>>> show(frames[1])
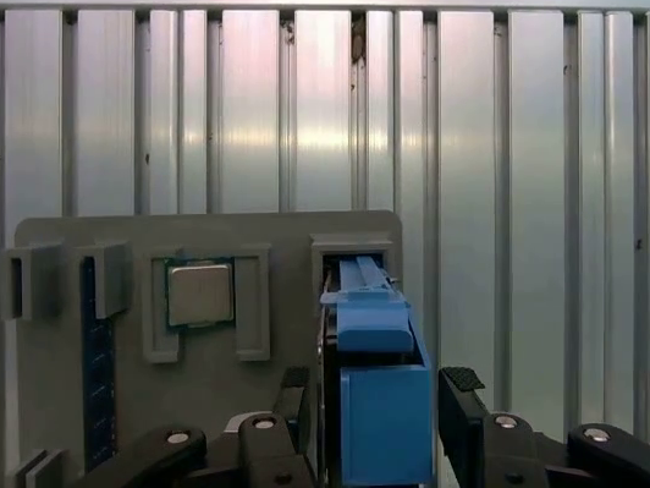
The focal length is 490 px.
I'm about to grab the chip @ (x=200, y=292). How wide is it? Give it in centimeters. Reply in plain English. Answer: In reality, the chip @ (x=200, y=292) is 3.2 cm wide.
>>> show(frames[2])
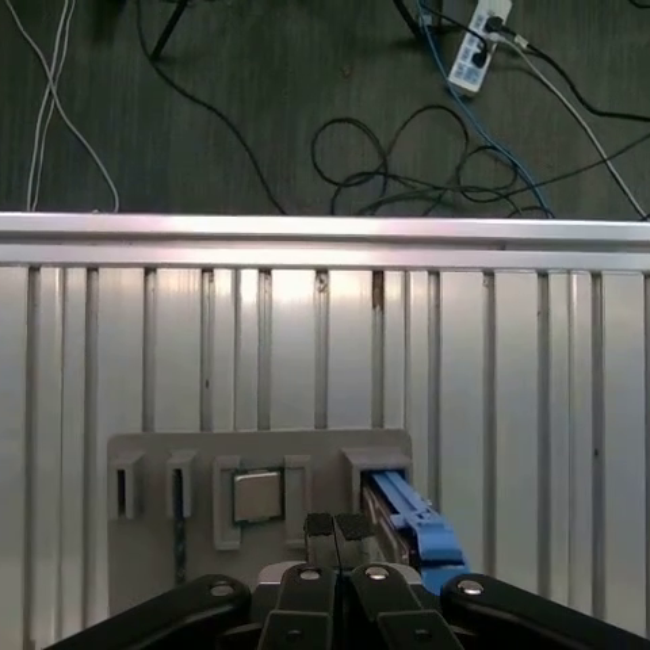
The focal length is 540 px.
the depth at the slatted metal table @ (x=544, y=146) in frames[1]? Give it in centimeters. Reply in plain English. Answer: Measured from the camera, the slatted metal table @ (x=544, y=146) in frames[1] is 27.2 cm away.
